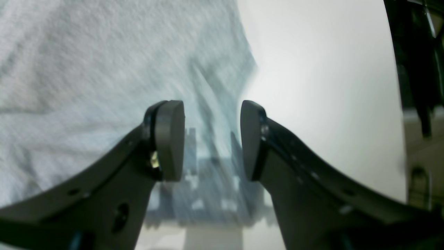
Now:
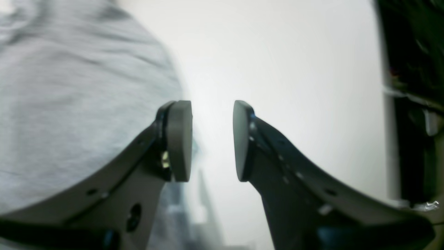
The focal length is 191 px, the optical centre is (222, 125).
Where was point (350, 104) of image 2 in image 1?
[338, 26]
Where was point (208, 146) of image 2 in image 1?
hidden
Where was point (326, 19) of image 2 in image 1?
out of view
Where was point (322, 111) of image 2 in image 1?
[299, 50]
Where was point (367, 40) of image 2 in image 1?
out of view
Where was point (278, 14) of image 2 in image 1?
out of view
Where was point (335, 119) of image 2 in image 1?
[321, 56]
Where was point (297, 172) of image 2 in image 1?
on the gripper
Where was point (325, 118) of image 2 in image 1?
[305, 58]
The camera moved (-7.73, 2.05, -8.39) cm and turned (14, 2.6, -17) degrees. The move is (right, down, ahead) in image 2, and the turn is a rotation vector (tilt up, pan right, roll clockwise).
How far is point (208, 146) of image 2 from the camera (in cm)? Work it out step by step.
In image 1: hidden, so can't triangulate
Estimated depth ≈ 27.4 cm
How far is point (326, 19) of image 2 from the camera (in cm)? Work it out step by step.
In image 1: out of view, so can't triangulate
Estimated depth ≈ 36.8 cm
